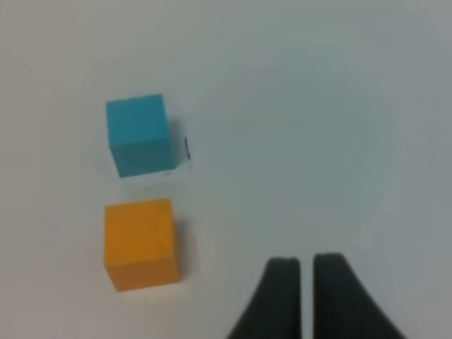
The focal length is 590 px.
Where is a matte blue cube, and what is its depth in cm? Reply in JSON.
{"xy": [138, 131], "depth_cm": 40.3}
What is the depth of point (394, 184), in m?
0.431
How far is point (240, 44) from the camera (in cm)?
52.4
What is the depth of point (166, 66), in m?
0.503
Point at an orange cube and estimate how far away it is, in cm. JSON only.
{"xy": [140, 258], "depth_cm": 34.9}
